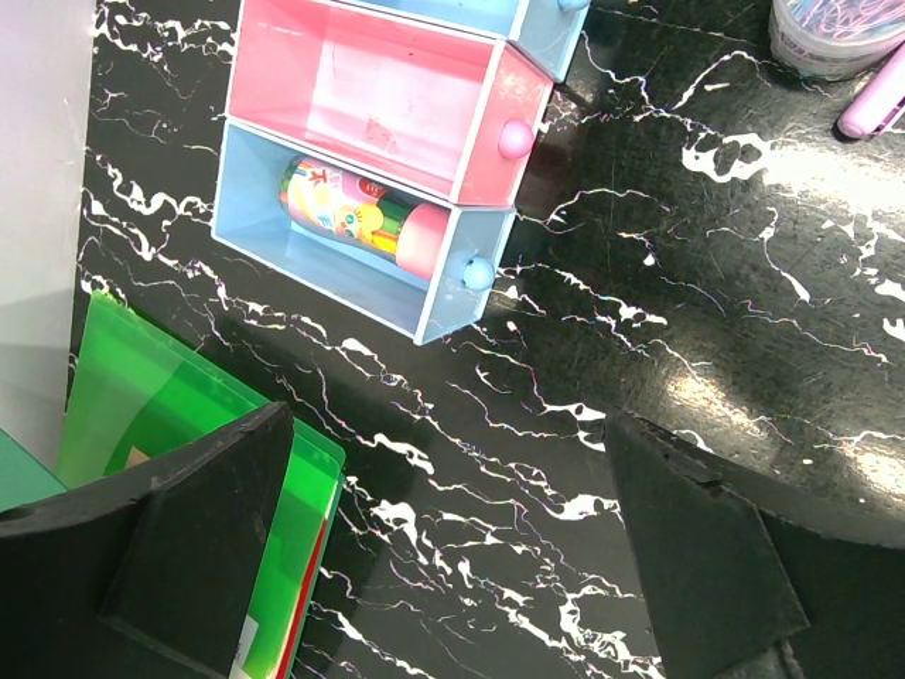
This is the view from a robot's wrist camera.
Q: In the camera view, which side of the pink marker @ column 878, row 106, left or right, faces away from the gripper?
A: right
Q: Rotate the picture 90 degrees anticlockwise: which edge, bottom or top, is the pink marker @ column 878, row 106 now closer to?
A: top
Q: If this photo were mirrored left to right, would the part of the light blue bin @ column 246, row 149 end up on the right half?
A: yes
